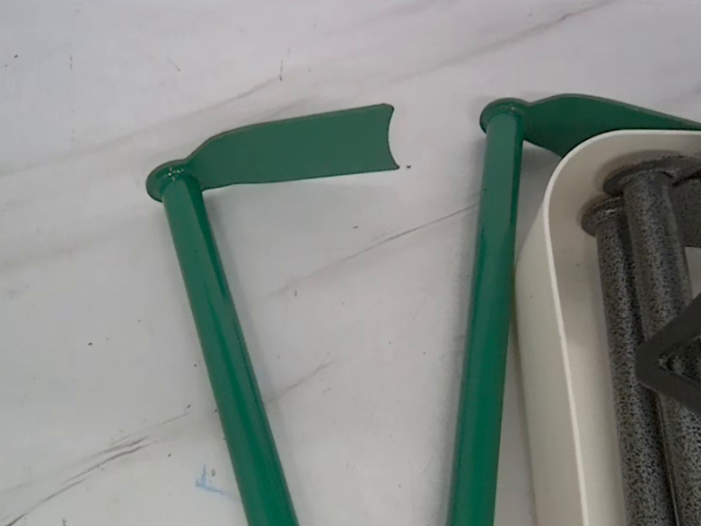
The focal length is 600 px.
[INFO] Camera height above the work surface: 30.0 cm
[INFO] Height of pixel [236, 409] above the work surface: 1.9 cm
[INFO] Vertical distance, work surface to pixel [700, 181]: 5.9 cm
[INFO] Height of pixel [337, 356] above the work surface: 0.0 cm
